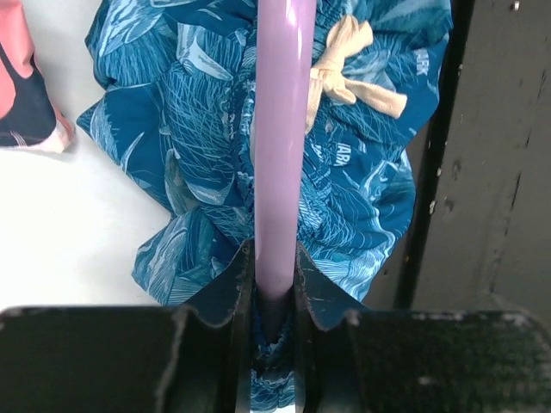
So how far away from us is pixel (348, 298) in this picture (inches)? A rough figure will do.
Around 3 in.
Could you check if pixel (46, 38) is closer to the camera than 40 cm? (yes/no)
yes
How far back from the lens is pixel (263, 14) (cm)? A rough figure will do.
Roughly 7 cm.
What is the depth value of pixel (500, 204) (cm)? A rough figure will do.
Maybe 26 cm.
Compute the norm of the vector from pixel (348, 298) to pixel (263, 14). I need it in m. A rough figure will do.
Looks like 0.07 m.
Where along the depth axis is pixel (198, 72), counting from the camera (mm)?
Maybe 197 mm.
